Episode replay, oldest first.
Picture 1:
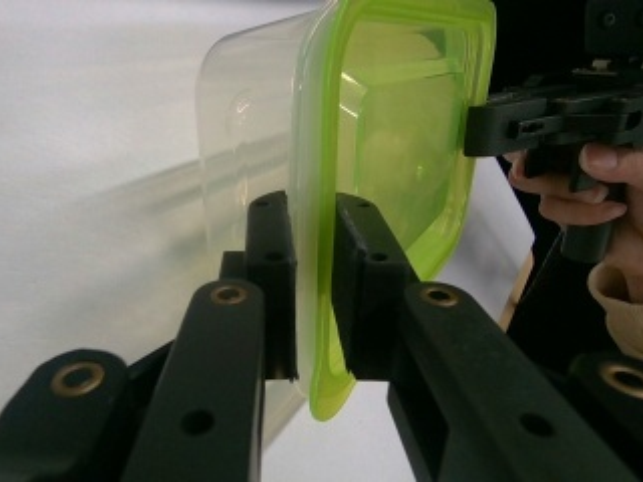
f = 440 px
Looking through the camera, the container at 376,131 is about 18.2 centimeters away.
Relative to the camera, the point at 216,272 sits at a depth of 15.9 centimeters.
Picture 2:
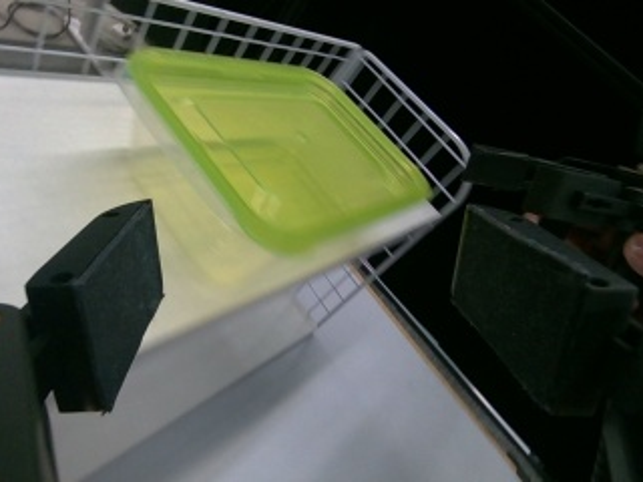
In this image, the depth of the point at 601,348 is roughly 8.0 centimeters.
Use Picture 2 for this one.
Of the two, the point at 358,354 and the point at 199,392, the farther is the point at 358,354.
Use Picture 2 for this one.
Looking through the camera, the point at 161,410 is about 33.0 centimeters away.
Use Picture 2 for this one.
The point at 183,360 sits 36.7 centimeters from the camera.
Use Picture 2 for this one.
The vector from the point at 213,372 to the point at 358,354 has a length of 19.5 centimeters.
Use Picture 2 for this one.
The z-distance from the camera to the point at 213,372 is 37.8 centimeters.
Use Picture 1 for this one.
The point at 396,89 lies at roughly 18.0 centimeters from the camera.
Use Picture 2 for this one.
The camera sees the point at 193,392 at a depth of 35.5 centimeters.
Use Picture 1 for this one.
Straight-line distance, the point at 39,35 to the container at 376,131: 13.0 centimeters.
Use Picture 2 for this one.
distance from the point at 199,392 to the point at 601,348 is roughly 33.5 centimeters
